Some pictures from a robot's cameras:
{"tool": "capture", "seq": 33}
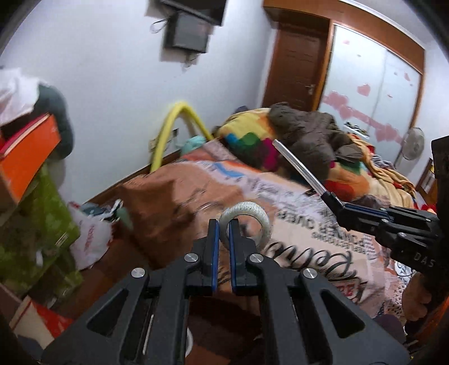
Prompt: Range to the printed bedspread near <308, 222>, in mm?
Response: Around 460 millimeters.

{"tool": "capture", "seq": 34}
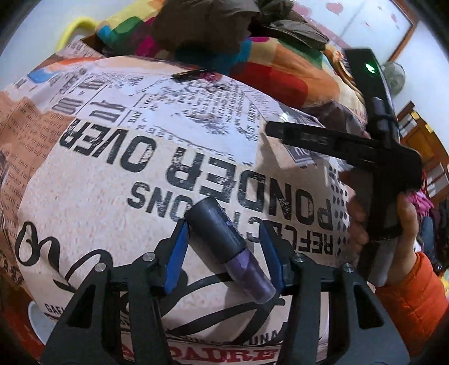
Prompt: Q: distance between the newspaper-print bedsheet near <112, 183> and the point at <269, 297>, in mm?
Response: Around 149 millimeters.

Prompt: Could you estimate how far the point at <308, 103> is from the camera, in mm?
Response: Around 325 millimeters.

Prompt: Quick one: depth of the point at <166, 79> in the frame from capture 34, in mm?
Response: Around 213 millimeters.

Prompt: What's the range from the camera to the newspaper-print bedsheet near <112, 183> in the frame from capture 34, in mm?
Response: Around 122 millimeters.

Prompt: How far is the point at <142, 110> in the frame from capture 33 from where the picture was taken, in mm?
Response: Around 986 millimeters.

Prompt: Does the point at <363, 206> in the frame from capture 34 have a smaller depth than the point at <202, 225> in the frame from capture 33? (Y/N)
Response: Y.

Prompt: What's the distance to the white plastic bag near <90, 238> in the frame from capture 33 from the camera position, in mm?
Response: Around 595 millimeters.

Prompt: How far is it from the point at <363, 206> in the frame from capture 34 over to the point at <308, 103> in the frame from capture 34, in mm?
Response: Around 293 millimeters.

